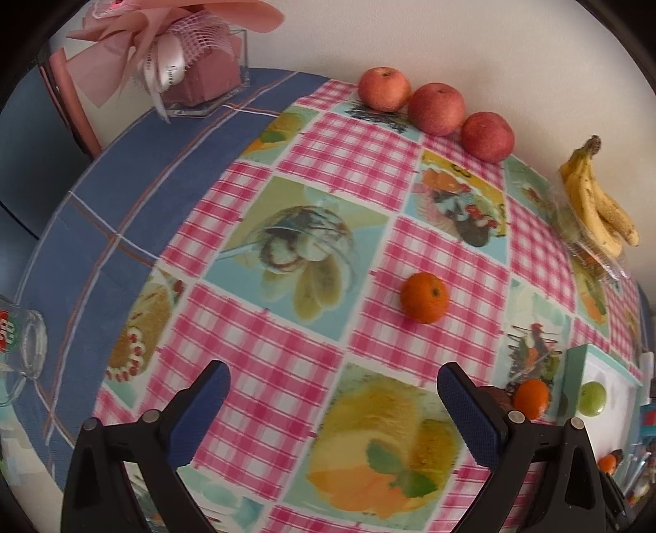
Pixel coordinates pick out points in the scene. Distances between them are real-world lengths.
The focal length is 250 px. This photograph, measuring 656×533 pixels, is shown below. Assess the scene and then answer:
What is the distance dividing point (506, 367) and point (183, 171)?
0.37 metres

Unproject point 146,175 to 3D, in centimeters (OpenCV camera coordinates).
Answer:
(-21.3, -13.0, 20.9)

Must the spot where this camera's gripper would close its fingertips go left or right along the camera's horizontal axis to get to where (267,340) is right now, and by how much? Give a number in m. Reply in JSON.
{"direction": "left", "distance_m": 0.043}

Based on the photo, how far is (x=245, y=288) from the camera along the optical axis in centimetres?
17.6

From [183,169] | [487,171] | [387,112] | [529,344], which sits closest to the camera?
[529,344]

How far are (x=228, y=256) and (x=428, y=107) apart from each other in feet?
0.93

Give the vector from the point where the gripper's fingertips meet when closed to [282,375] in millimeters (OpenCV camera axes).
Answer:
(-33, 23, 28)

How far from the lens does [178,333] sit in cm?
15.9

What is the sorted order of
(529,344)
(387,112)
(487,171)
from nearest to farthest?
(529,344) → (487,171) → (387,112)

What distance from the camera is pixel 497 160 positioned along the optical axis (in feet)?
0.82

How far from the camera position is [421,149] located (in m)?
0.25

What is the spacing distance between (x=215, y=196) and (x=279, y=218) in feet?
0.23

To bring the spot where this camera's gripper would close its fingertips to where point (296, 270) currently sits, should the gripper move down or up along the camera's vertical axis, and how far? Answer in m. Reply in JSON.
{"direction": "up", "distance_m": 0.048}

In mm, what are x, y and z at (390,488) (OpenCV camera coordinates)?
(41, 143, 134)

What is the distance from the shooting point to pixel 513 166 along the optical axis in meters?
0.28

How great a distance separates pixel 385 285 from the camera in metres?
0.19

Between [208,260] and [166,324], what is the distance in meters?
0.06

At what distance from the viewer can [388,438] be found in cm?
14.8

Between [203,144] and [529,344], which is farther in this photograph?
[203,144]

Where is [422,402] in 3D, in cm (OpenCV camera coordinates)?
(6.4, 8.1, 15.9)

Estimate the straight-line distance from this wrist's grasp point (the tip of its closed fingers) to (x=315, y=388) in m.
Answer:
0.04

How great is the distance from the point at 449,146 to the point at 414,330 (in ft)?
0.82

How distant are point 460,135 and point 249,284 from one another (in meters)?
0.32

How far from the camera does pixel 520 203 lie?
24.5 centimetres

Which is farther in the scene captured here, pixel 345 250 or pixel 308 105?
pixel 308 105

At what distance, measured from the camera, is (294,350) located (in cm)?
16.4
